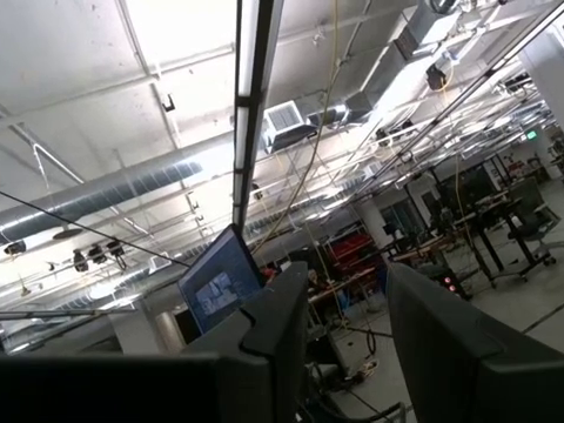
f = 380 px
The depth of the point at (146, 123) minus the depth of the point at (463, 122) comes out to -202 centimetres.
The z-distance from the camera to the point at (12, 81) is 264 centimetres.
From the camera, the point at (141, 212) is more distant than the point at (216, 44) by 206 centimetres.
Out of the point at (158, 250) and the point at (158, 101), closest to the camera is the point at (158, 101).
